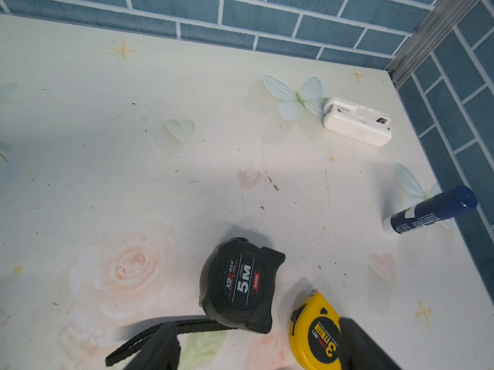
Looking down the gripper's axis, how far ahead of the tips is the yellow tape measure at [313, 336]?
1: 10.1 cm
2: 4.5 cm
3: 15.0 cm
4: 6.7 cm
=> 4
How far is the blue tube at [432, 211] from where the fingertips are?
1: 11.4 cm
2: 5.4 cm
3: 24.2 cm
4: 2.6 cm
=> 3
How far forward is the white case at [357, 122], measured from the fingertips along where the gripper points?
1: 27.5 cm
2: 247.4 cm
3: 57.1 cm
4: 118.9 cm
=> 1
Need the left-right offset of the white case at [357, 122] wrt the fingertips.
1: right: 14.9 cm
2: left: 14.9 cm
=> 1
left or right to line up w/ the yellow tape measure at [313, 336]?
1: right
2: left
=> 1
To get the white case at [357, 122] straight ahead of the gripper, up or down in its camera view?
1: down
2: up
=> 2
